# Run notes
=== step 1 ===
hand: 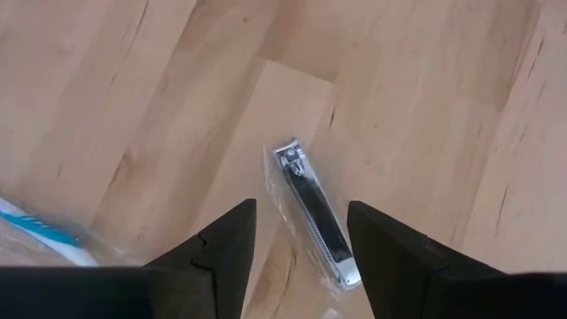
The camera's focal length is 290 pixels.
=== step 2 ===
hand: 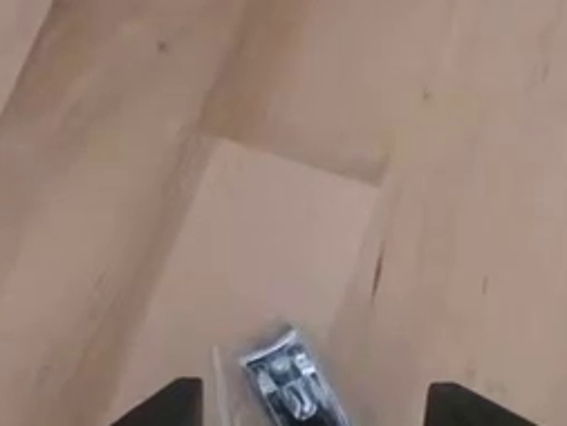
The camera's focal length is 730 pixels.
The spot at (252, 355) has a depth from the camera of 15 cm.
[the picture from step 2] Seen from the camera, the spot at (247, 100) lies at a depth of 17 cm.
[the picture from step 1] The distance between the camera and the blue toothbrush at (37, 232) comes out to 13 cm.
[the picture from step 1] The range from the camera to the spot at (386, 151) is 15 cm.
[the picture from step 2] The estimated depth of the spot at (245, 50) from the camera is 18 cm.
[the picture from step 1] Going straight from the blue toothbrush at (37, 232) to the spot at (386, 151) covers 17 cm.
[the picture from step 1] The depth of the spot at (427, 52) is 16 cm.
